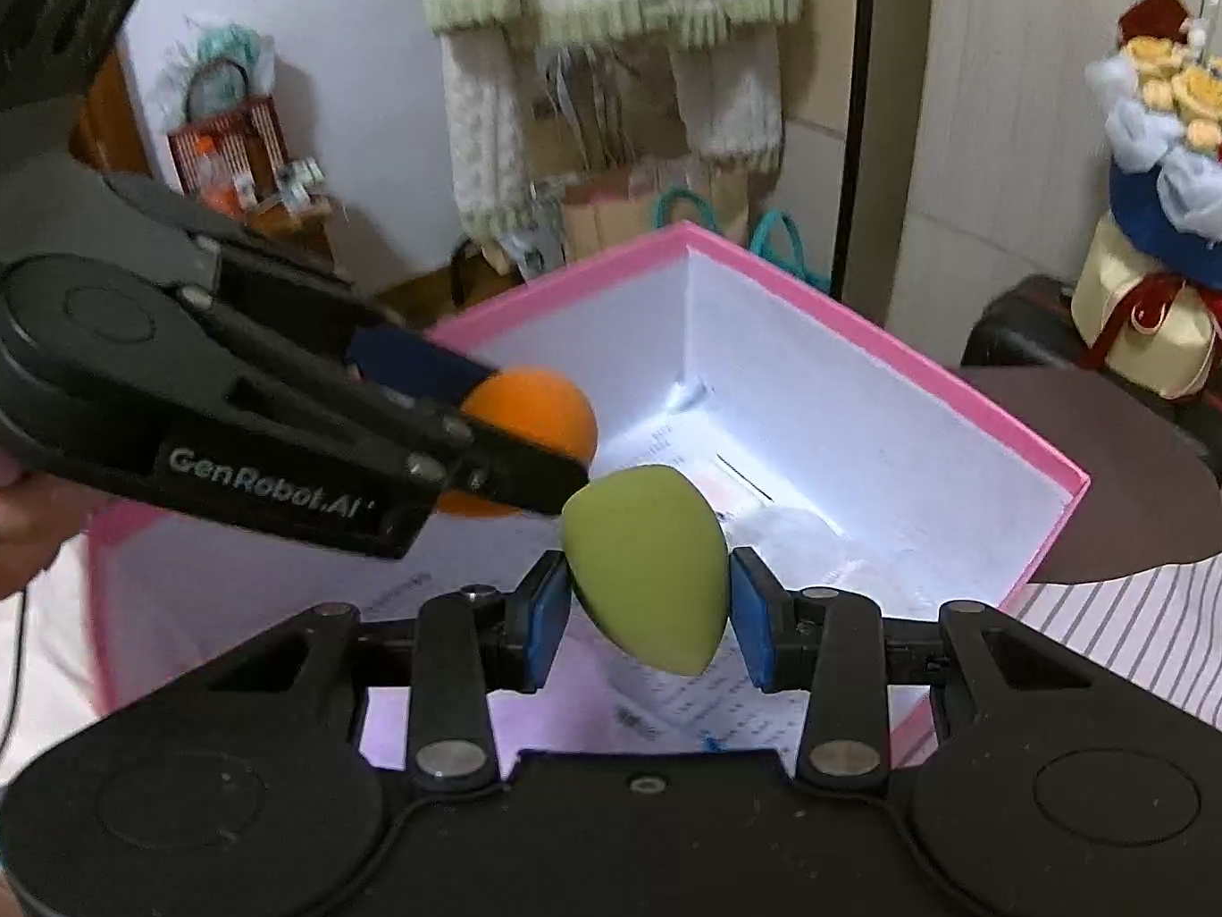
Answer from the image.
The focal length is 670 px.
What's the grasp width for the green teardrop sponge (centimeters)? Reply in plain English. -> Something like 3cm.
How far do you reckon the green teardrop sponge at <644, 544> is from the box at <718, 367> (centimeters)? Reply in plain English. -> Looks like 21cm.
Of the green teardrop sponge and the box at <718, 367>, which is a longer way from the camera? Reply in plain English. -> The box is more distant.
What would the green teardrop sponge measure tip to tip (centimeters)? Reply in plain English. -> It measures roughly 4cm.
